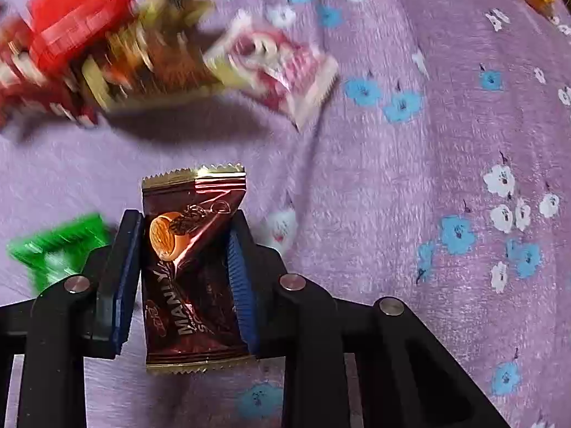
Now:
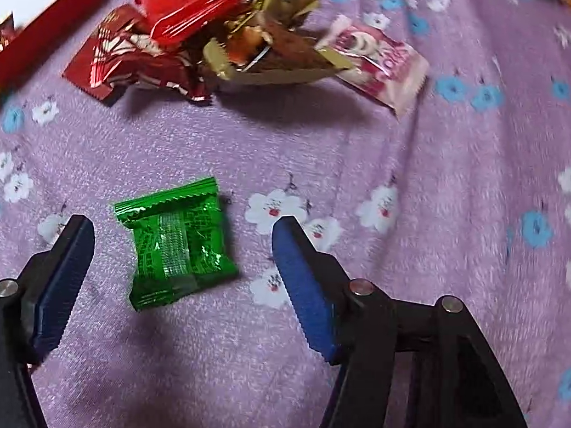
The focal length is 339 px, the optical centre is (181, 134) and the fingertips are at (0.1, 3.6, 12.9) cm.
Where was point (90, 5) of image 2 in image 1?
out of view
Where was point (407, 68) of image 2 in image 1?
[310, 76]
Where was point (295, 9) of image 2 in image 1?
[185, 14]
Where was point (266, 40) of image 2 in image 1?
[145, 62]
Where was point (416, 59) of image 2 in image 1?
[322, 63]
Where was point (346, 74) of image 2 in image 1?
[239, 87]
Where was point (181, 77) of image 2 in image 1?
[65, 101]
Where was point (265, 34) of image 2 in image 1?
[144, 55]
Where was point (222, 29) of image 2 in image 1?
[105, 47]
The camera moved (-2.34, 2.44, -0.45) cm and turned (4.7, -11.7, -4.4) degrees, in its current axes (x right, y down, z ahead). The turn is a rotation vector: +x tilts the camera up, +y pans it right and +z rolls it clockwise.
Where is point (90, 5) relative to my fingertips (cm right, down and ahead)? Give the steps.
Same point in image 1: out of view, so can't triangulate
Estimated depth ≈ 26.8 cm
Right of the camera ≈ -7.7 cm
Down from the camera ≈ -11.0 cm
Offset = (right, down, depth) − fingertips = (-7.7, -11.0, 26.8) − (0.1, 3.6, 12.9) = (-7.8, -14.6, 13.9) cm
Is that point where the fingertips would close? no
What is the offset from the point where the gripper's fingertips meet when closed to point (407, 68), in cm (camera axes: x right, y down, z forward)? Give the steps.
Same point in image 1: (310, 76)
Lens distortion: too large to triangulate
Estimated depth ≈ 15.2 cm
Right of the camera ≈ 12.3 cm
Down from the camera ≈ -3.6 cm
Offset = (right, down, depth) − fingertips = (12.3, -3.6, 15.2) − (0.1, 3.6, 12.9) = (12.2, -7.2, 2.3) cm
Is that point where the fingertips would close? no
